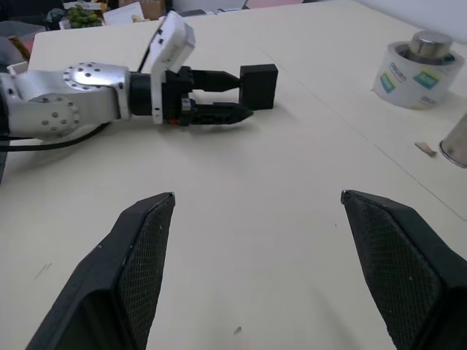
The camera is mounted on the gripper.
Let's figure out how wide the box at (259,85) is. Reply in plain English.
The physical width of the box at (259,85) comes out to 45 mm.
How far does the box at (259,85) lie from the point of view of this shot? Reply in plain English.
The distance from the camera to the box at (259,85) is 357 mm.
